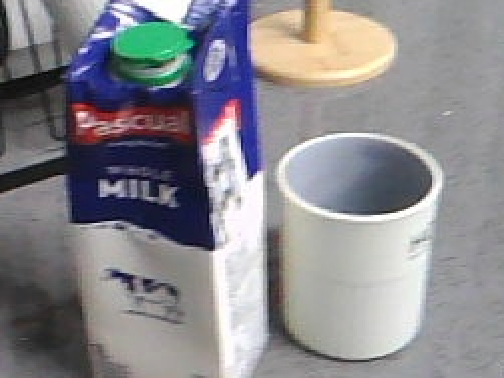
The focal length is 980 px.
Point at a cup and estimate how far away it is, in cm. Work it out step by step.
Location: (362, 192)
Edges: (359, 133), (359, 358)
Size in the image = 358 - 133 = 225 px
Actual size ≈ 12.0 cm
Depth = focal length × actual size / size in the image = 980 × 12.0 / 225 = 52.3 cm
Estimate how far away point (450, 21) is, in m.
0.837
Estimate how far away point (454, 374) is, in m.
0.504
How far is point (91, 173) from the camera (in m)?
0.432
